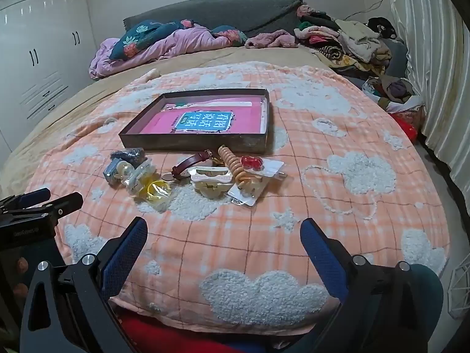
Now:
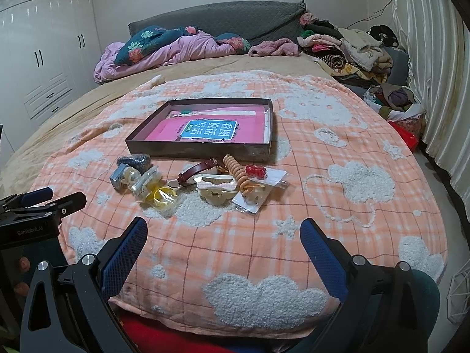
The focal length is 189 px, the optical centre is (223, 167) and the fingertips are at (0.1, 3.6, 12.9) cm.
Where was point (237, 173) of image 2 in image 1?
[232, 165]
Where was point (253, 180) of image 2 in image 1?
[249, 171]
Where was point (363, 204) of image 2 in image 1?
[364, 196]
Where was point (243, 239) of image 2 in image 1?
[240, 233]
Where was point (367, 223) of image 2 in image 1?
[368, 215]
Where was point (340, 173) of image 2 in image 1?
[339, 163]
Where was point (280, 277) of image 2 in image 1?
[278, 272]
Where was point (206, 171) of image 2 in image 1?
[201, 163]
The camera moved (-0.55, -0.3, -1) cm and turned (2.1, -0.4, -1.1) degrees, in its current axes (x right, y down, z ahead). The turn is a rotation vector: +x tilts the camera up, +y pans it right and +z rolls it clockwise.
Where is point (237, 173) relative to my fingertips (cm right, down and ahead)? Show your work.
In image 1: (232, 165)
Lens distortion: small
Corrected for the turn = (232, 165) rotated by (-2.1, 0.4, 1.1) degrees = (233, 172)
Disparity in x = 233 - 237 = -4 px, too small to triangulate
Depth by eye: about 27.4 cm
Right of the camera = (x - centre x) * depth / focal length = (237 - 223) * 27.4 / 189 = 2.0 cm
Down from the camera = (y - centre y) * depth / focal length = (173 - 167) * 27.4 / 189 = 0.9 cm
From the fingertips = (right, down, depth) - fingertips = (2.0, 0.9, 27.4) - (0.1, 3.6, 12.9) = (1.9, -2.7, 14.5) cm
If I closed now, would that point be between the fingertips? no
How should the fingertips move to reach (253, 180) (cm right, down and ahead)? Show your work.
In image 1: (249, 171)
Lens distortion: small
Corrected for the turn = (249, 171) rotated by (-2.1, 0.4, 1.1) degrees = (250, 178)
Disparity in x = 250 - 253 = -3 px, too small to triangulate
Depth by eye: about 27.6 cm
Right of the camera = (x - centre x) * depth / focal length = (253 - 223) * 27.6 / 189 = 4.4 cm
Down from the camera = (y - centre y) * depth / focal length = (180 - 167) * 27.6 / 189 = 1.9 cm
From the fingertips = (right, down, depth) - fingertips = (4.4, 1.9, 27.6) - (0.1, 3.6, 12.9) = (4.3, -1.7, 14.7) cm
If I closed now, would that point be between the fingertips? no
